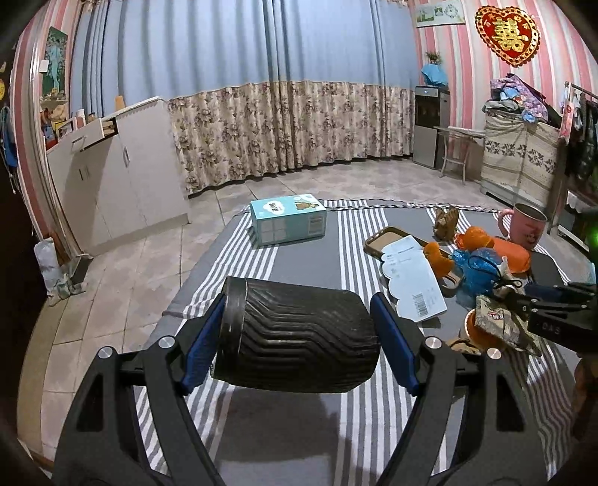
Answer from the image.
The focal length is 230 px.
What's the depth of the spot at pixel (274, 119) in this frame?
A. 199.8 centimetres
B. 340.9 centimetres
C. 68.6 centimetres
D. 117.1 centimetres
A.
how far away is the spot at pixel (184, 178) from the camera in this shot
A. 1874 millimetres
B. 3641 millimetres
A.
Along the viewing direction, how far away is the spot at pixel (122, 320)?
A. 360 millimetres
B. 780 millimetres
B.
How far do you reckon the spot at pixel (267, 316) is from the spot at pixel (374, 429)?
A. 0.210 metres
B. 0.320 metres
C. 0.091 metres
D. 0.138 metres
D.
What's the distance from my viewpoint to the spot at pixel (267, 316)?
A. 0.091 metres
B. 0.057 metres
A.
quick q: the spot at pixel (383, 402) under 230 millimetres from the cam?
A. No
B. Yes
B.
